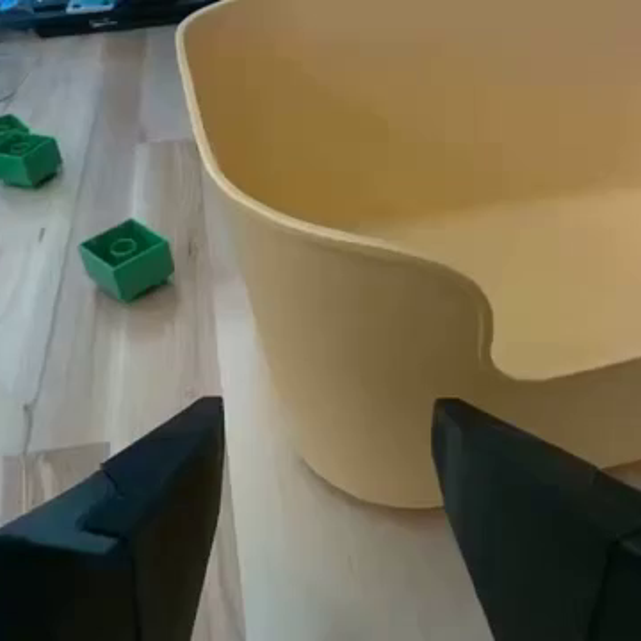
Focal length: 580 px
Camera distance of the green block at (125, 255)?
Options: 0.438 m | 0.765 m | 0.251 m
0.251 m
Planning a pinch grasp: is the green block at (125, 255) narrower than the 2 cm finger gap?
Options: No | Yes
No
